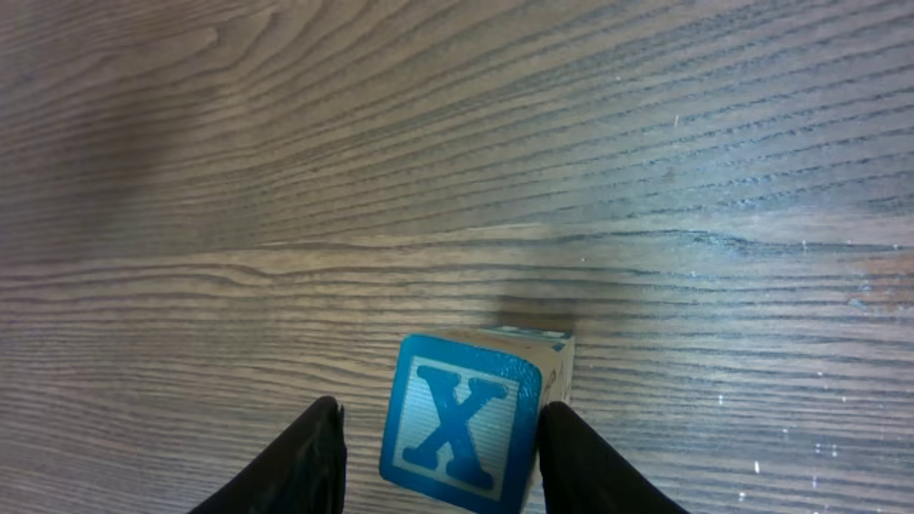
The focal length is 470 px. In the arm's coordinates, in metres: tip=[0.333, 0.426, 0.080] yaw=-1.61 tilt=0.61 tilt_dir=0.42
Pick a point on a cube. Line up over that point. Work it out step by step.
Cube: at (477, 377)
Going straight down, the gripper lands at: (451, 425)
Error right in the image ≈ 0.008 m
Error up in the image ≈ 0.010 m
Image right, in the arm's axes = (cos(yaw), sin(yaw)) = (cos(-1.61), sin(-1.61)) = (-0.039, -0.999)
Image up, in the arm's axes = (-sin(yaw), cos(yaw)) = (0.999, -0.039)
Move = error right * image right + error up * image up = 0.008 * (-0.039, -0.999) + 0.010 * (0.999, -0.039) = (0.010, -0.008) m
Goal = tip + move = (0.333, 0.426) + (0.010, -0.008) = (0.343, 0.418) m
Length of the move = sqrt(0.010^2 + (-0.008)^2) = 0.013 m
Lined up already (within 0.02 m)? 0.013 < 0.02, so yes
